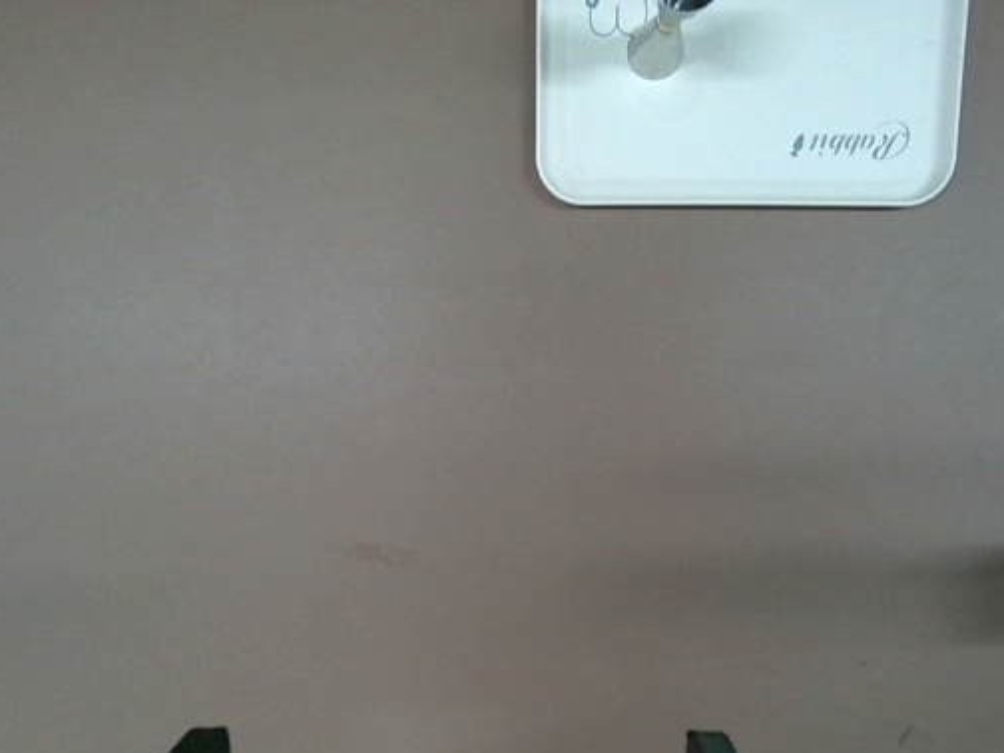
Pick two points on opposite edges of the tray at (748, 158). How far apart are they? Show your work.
Physical size ≈ 31.2 cm
Edges: (536, 104), (961, 104)
Apparent size = 961 − 536 = 425 px
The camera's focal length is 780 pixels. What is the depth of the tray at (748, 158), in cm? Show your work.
Distance from the camera = focal length × physical size / apparent size = 780 × 31.2 / 425 = 57.3 cm
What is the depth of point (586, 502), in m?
0.610
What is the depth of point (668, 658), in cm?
62.8
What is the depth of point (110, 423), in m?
0.604
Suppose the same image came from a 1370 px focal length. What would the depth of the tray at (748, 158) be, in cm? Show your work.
Distance from the camera = focal length × physical size / apparent size = 1370 × 31.2 / 425 = 100.6 cm
